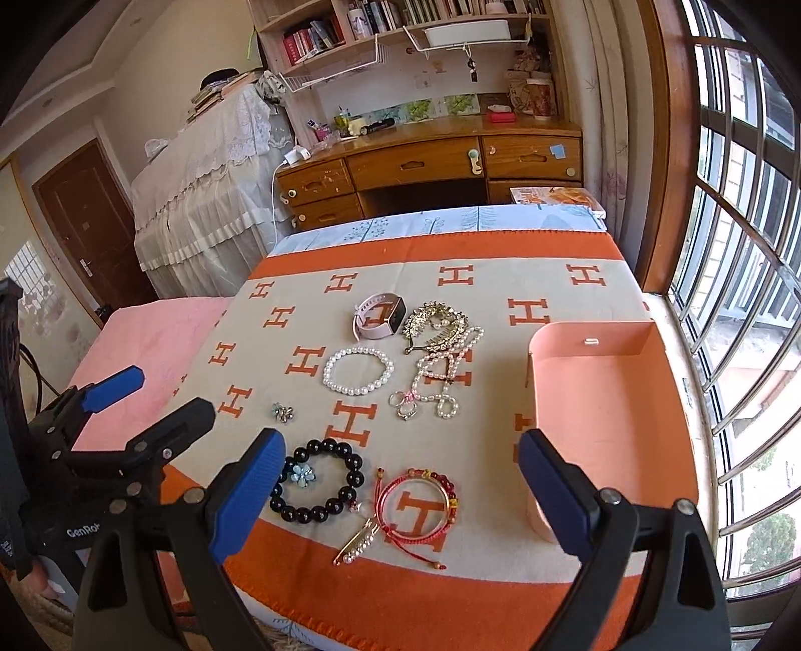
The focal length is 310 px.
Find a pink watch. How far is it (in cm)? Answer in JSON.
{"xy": [388, 326], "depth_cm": 34.0}
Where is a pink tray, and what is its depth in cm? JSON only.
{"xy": [607, 403], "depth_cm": 22.3}
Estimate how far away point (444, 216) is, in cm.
52.6
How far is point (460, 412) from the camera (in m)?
0.265
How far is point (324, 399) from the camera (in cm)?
31.2
